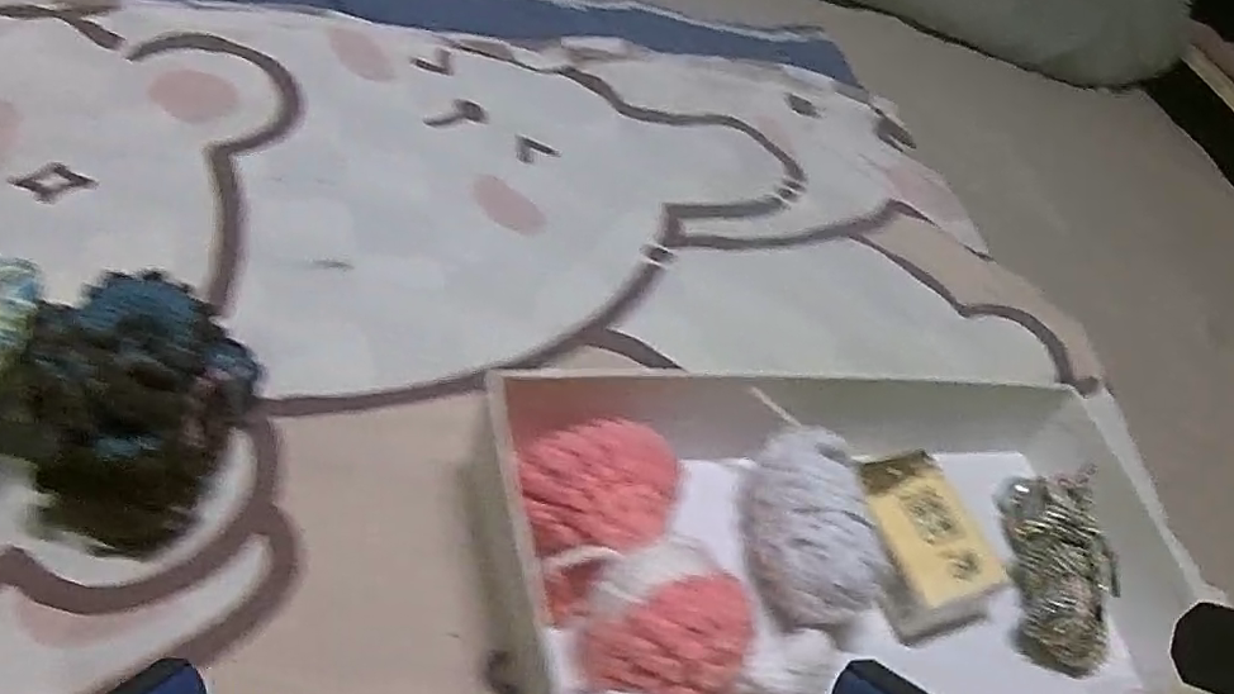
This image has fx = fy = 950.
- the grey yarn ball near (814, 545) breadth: 0.049 m.
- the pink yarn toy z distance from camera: 0.310 m.
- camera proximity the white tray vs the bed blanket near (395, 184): The white tray.
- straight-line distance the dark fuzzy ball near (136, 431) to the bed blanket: 0.220 m.
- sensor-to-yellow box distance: 0.359 m.
